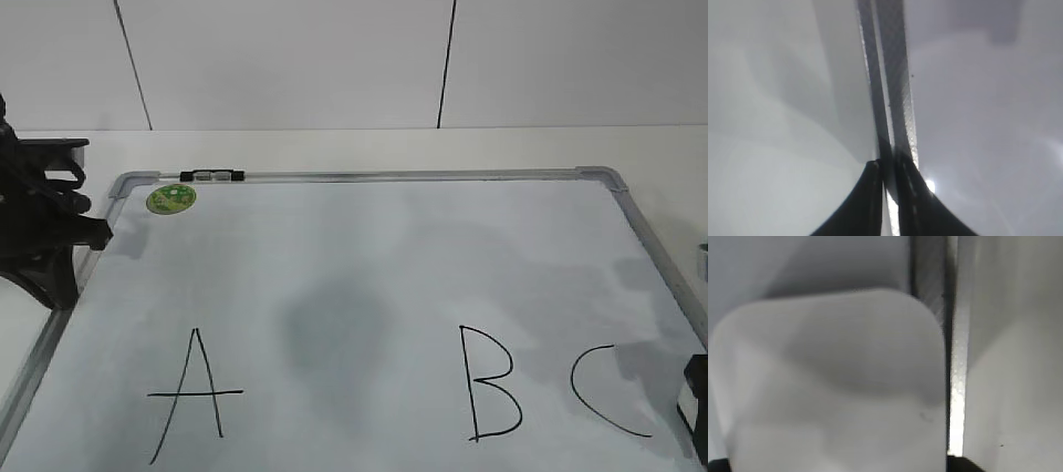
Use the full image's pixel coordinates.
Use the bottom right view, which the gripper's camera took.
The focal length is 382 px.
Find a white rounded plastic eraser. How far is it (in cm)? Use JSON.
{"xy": [834, 456], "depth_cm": 10.9}
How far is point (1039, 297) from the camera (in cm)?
12.5
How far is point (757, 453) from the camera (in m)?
0.110
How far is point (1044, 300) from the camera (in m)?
0.125
